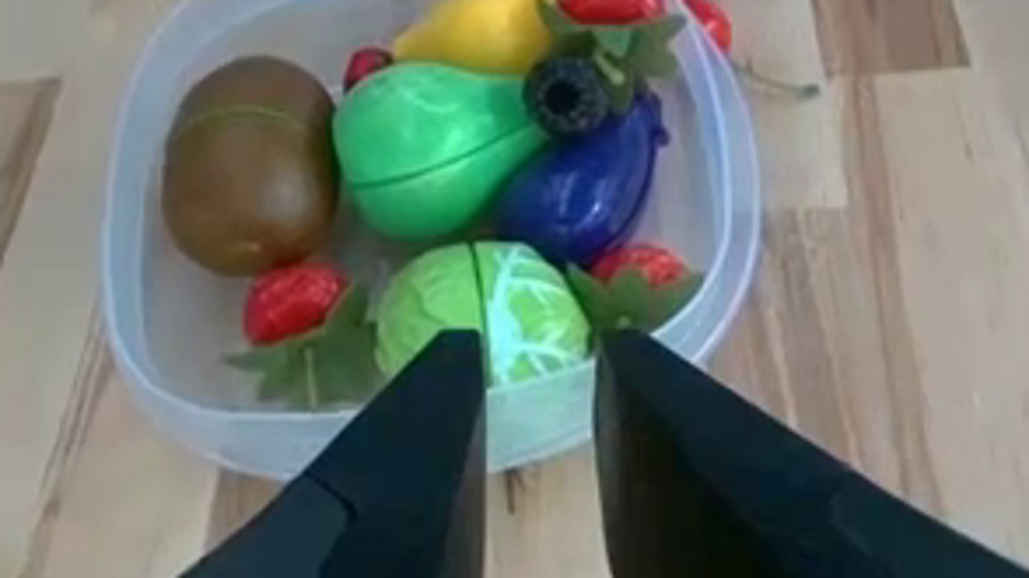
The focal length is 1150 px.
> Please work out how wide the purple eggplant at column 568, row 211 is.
0.029 m.
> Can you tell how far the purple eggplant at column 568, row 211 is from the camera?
0.281 m.
